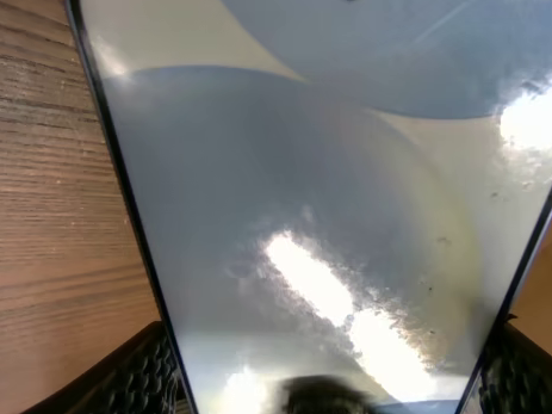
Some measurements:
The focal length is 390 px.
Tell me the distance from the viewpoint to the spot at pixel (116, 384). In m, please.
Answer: 0.070 m.
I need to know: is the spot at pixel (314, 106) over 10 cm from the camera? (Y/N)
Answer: N.
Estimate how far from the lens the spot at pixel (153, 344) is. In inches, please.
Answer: 3.3 in.
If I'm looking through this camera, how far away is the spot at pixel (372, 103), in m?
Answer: 0.060 m.
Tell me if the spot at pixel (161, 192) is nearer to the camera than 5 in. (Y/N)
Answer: Y.
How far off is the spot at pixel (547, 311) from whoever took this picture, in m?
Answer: 0.730 m.
